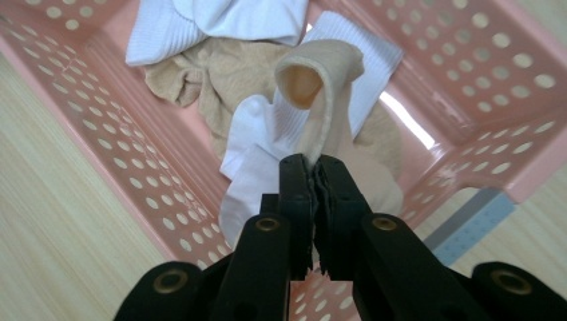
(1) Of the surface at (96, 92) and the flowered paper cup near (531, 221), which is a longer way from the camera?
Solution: Not in view
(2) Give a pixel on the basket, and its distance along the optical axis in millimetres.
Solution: (107, 154), 161mm
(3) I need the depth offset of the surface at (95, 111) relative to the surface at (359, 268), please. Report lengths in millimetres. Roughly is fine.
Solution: ~115mm
